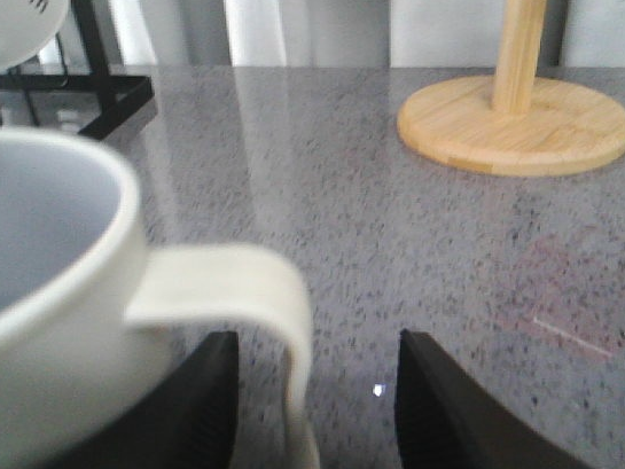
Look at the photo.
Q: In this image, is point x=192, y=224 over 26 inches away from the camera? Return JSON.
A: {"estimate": false}
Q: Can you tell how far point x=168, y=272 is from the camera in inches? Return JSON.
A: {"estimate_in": 3.6}
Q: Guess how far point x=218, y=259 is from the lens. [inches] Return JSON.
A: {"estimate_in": 3.8}
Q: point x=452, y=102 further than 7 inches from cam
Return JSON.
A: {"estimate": true}
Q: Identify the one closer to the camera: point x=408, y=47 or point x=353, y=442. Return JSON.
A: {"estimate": "point x=353, y=442"}
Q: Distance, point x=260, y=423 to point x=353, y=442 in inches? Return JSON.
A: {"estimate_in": 1.1}
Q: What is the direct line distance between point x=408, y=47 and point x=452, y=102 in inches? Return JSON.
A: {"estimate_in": 5.0}
